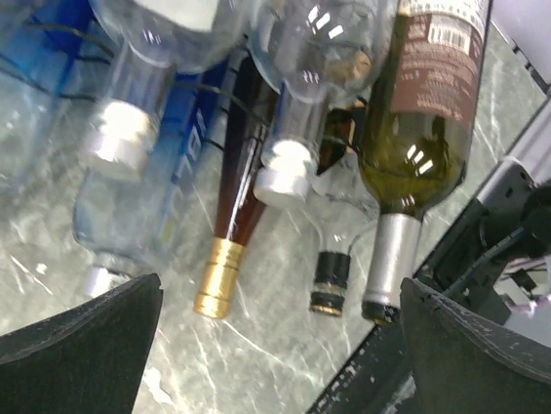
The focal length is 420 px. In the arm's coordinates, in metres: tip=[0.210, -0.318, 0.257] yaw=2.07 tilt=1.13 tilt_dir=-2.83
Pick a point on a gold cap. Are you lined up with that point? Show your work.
Gold cap: at (219, 278)
Where the gripper would land if it went straight down: (191, 307)
Gap right in the image ≈ 0.019 m
Gap up in the image ≈ 0.023 m
Image right, in the arm's axes = (cos(yaw), sin(yaw)) = (cos(2.07), sin(2.07)) = (-0.479, 0.878)
Image up, in the arm's axes = (-sin(yaw), cos(yaw)) = (-0.878, -0.479)
Move = gap right * image right + gap up * image up = 0.019 * (-0.479, 0.878) + 0.023 * (-0.878, -0.479) = (-0.029, 0.006) m
Target = tip + move = (0.210, -0.318) + (-0.029, 0.006) = (0.181, -0.312) m
Length of the move = sqrt((-0.029)^2 + 0.006^2) = 0.030 m
Lined up (within 0.02 m)? 0.030 >= 0.02, so no
